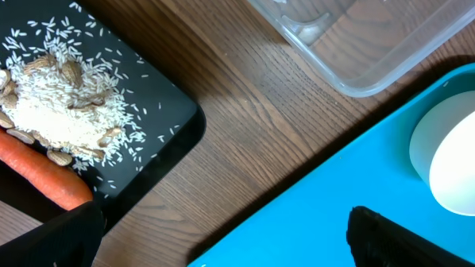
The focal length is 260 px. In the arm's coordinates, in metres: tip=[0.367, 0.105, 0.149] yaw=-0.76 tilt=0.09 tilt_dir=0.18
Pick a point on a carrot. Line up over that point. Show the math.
Carrot: pixel (55, 180)
Spot straight below the gripper: (217, 97)
Offset right in the image ≈ -0.153 m
Offset up in the image ≈ -0.075 m
Image right, in the arm's axes = (cos(yaw), sin(yaw)) = (cos(-0.76), sin(-0.76)) = (0.725, -0.689)
Image up, in the arm's axes = (-sin(yaw), cos(yaw)) = (0.689, 0.725)
Move = offset right · image right + offset up · image up = -0.153 · (0.725, -0.689) + (-0.075) · (0.689, 0.725) = (-0.163, 0.051) m
Goal = tip + move = (0.367, 0.105) + (-0.163, 0.051) = (0.204, 0.156) m
Distance to move = √((-0.163)² + 0.051²) = 0.171 m
Lined up before moving (within 0.02 m)? 0.171 ≥ 0.02, so no
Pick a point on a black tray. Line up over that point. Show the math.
Black tray: pixel (37, 1)
Spot straight below the gripper: (217, 97)
Offset right in the image ≈ -0.140 m
Offset up in the image ≈ 0.078 m
Image right, in the arm's axes = (cos(yaw), sin(yaw)) = (cos(-0.76), sin(-0.76)) = (0.725, -0.689)
Image up, in the arm's axes = (-sin(yaw), cos(yaw)) = (0.689, 0.725)
Move = offset right · image right + offset up · image up = -0.140 · (0.725, -0.689) + 0.078 · (0.689, 0.725) = (-0.048, 0.153) m
Goal = tip + move = (0.367, 0.105) + (-0.048, 0.153) = (0.319, 0.258) m
Distance to move = √((-0.048)² + 0.153²) = 0.160 m
Lined up before moving (within 0.02 m)? 0.160 ≥ 0.02, so no
